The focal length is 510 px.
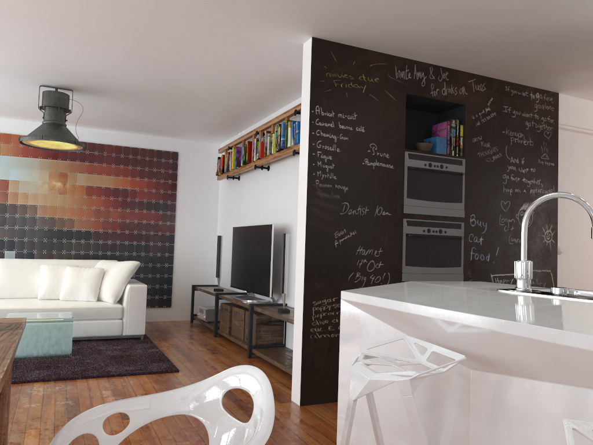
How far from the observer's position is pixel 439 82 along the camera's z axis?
4.00m

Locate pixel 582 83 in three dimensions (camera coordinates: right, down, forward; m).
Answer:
(2.40, -1.16, 4.31)

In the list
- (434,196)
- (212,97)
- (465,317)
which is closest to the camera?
(465,317)

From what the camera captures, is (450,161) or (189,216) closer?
(450,161)

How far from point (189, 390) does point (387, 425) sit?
0.82m

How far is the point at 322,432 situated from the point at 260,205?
3.22 metres

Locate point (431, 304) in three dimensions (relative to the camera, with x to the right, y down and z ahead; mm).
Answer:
(454, 276, 1732)

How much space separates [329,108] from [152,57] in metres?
1.52

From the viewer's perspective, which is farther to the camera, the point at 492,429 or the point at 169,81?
the point at 169,81

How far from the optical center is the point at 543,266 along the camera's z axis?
442 centimetres

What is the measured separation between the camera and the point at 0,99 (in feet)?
17.7

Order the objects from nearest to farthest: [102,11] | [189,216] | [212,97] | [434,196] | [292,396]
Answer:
1. [102,11]
2. [292,396]
3. [434,196]
4. [212,97]
5. [189,216]

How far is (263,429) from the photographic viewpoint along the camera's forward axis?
1197 mm

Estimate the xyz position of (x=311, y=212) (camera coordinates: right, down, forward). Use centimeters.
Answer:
(10, -7, 350)

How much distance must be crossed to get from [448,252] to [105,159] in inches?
185

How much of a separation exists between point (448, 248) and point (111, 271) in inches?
143

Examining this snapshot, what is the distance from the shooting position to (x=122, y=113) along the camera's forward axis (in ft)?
19.1

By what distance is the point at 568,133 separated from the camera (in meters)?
4.75

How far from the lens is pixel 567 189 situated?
4727mm

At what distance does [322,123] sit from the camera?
11.7ft

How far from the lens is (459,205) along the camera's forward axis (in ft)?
13.2

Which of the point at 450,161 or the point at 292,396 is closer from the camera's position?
the point at 292,396

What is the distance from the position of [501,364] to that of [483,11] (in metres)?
2.38
